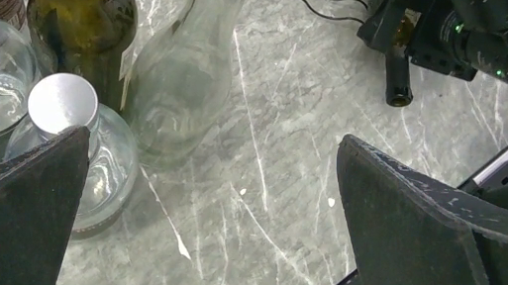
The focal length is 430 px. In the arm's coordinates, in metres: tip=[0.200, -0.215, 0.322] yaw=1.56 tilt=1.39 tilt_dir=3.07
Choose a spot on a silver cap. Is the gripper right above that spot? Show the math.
Silver cap: pixel (62, 106)
Going straight down, the gripper lands at: (125, 251)
Offset right in the image ≈ -0.057 m
Offset up in the image ≈ 0.035 m
Image right, in the arm's axes = (cos(yaw), sin(yaw)) = (cos(1.56), sin(1.56)) = (0.011, 1.000)
Image up, in the arm's axes = (-sin(yaw), cos(yaw)) = (-1.000, 0.011)
Move = offset right × image right + offset up × image up = -0.057 × (0.011, 1.000) + 0.035 × (-1.000, 0.011) = (-0.036, -0.057) m
New position = tip + move = (0.200, -0.215) + (-0.036, -0.057) = (0.164, -0.272) m
Distance to move = √((-0.036)² + (-0.057)²) = 0.067 m
Lined up (within 0.02 m)? 0.067 ≥ 0.02, so no
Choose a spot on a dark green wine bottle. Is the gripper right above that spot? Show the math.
Dark green wine bottle: pixel (80, 9)
Going straight down, the gripper lands at: (125, 251)
Offset right in the image ≈ -0.062 m
Offset up in the image ≈ 0.116 m
Image right, in the arm's axes = (cos(yaw), sin(yaw)) = (cos(1.56), sin(1.56)) = (0.011, 1.000)
Image up, in the arm's axes = (-sin(yaw), cos(yaw)) = (-1.000, 0.011)
Move = offset right × image right + offset up × image up = -0.062 × (0.011, 1.000) + 0.116 × (-1.000, 0.011) = (-0.117, -0.061) m
New position = tip + move = (0.200, -0.215) + (-0.117, -0.061) = (0.083, -0.276) m
Distance to move = √((-0.117)² + (-0.061)²) = 0.132 m
Lined up (within 0.02 m)? 0.132 ≥ 0.02, so no
